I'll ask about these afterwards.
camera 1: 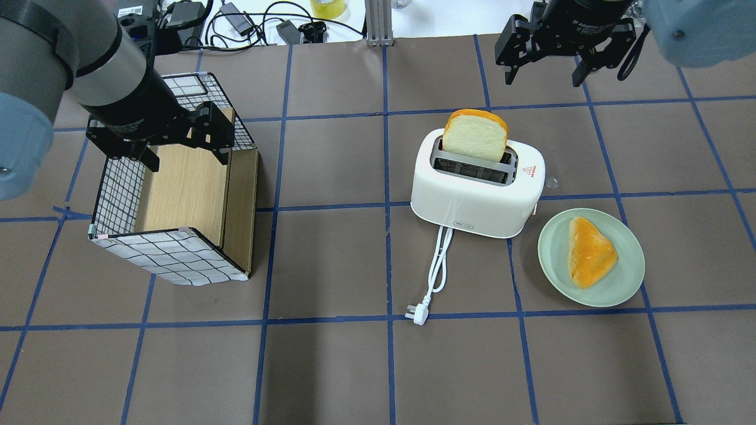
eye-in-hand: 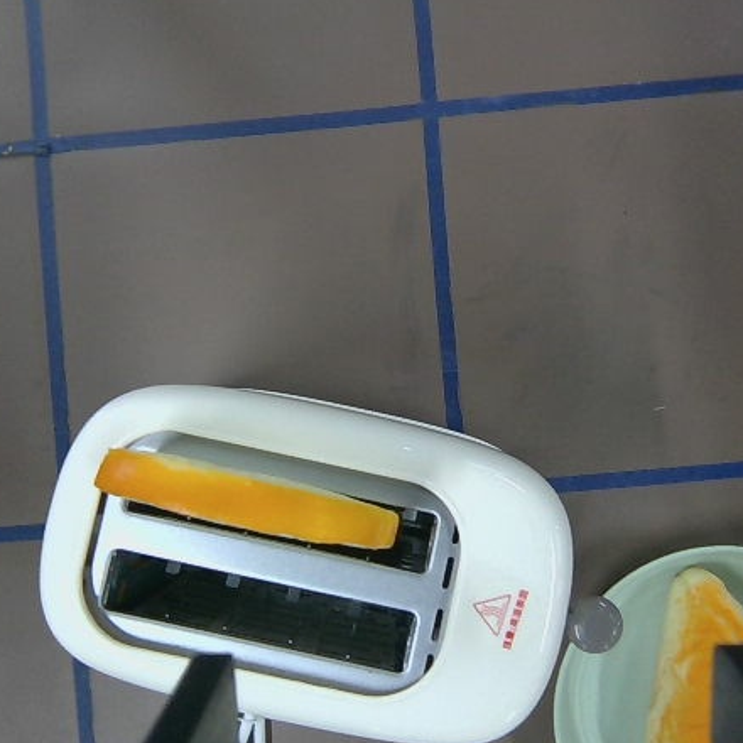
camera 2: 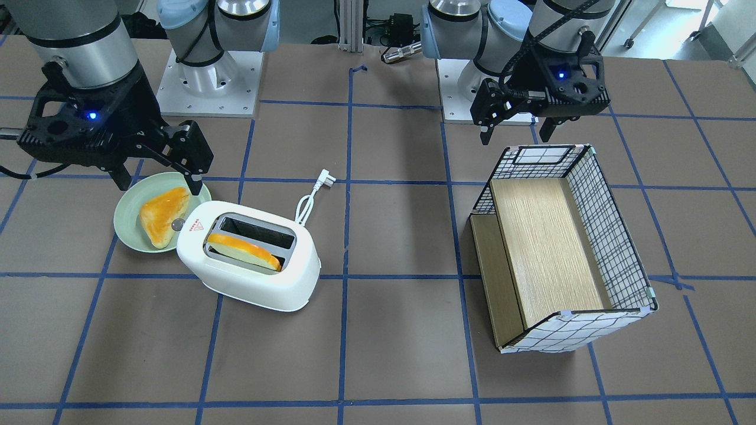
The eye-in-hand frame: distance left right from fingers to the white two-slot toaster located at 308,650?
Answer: left by 2.2 in
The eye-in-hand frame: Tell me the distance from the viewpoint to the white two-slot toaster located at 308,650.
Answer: 13.0 in
